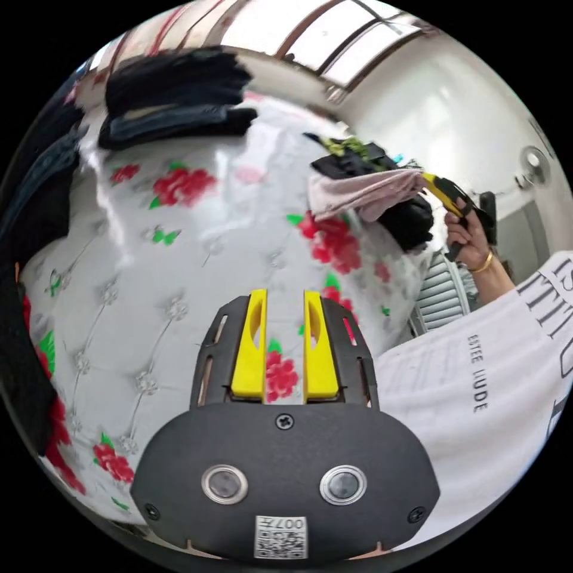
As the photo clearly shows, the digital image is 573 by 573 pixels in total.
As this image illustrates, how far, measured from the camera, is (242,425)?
42 mm

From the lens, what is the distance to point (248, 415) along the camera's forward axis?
0.04 metres

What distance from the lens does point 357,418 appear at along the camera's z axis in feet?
0.14
